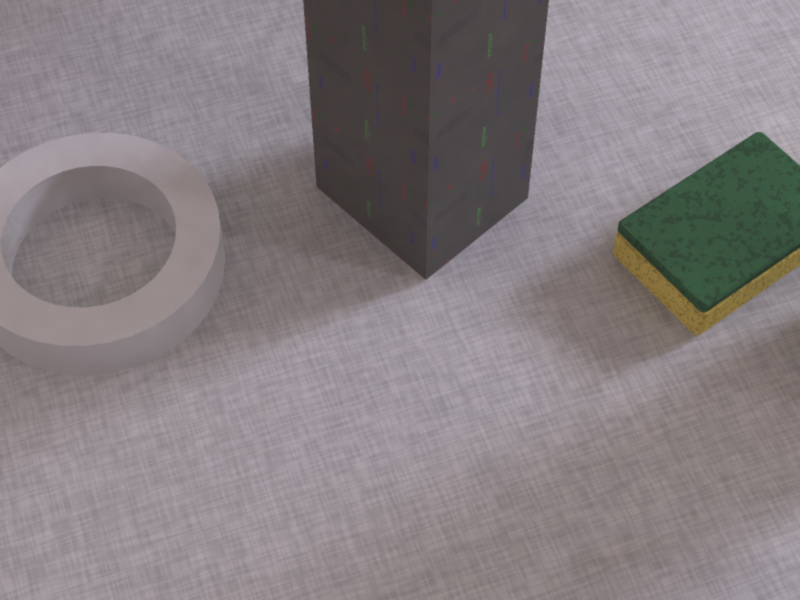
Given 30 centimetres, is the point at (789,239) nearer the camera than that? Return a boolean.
false

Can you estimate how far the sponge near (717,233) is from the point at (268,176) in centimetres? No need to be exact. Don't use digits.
twenty-one centimetres

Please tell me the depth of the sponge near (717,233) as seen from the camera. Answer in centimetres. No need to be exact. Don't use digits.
seventy-two centimetres

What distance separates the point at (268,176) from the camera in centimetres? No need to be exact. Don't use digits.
seventy-six centimetres

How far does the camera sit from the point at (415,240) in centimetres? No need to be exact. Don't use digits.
seventy-one centimetres

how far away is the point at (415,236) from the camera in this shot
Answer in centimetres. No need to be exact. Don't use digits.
seventy-one centimetres

